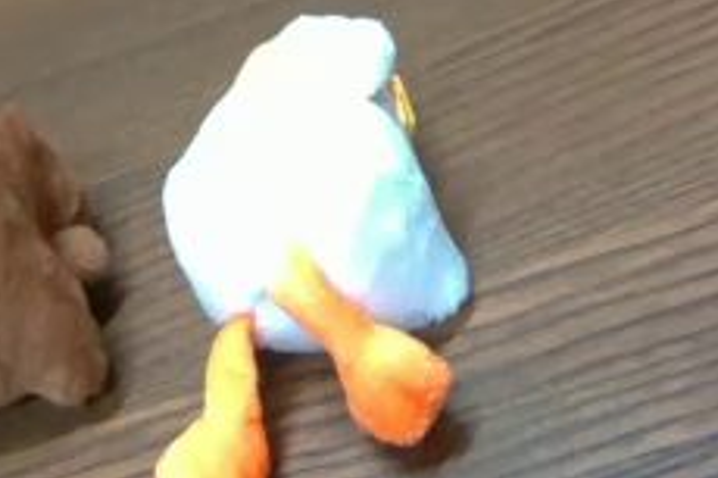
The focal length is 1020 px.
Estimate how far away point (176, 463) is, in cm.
26.9
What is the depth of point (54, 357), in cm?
30.0
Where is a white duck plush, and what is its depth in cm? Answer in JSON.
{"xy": [313, 248], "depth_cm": 27.0}
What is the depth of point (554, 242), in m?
0.310
